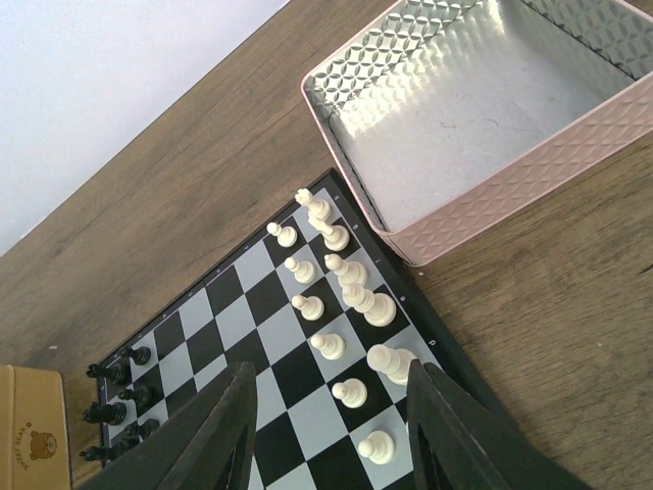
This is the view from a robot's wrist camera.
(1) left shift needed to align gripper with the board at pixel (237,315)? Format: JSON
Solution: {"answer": true}
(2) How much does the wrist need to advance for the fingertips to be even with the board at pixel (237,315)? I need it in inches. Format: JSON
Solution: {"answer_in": 6.9}
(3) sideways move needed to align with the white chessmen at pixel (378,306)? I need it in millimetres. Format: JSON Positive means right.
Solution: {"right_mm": 27}
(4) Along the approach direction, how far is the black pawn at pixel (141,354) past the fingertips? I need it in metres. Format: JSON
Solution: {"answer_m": 0.183}
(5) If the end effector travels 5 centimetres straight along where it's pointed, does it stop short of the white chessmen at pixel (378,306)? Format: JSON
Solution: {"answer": true}
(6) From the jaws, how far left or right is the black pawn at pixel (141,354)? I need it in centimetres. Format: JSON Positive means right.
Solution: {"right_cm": -15.5}
